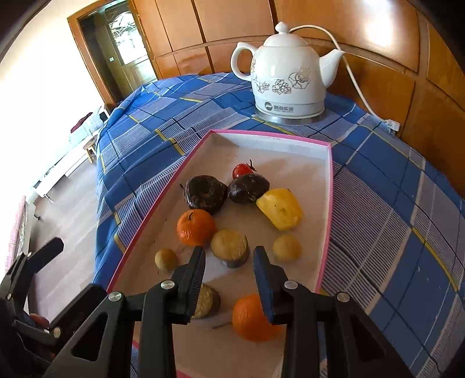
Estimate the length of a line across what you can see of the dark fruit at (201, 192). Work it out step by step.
Physical span ≈ 4.7 cm
Opposite edges: (184, 187), (225, 199)
Span in pixels = √((225 − 184)² + (199 − 187)²) = 43 px
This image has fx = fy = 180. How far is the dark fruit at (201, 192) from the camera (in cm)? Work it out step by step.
Depth = focal length × physical span ÷ span in pixels = 180 × 4.7 ÷ 43 = 19.7 cm
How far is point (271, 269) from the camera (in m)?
0.09
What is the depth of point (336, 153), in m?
0.23
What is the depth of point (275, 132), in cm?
28.6
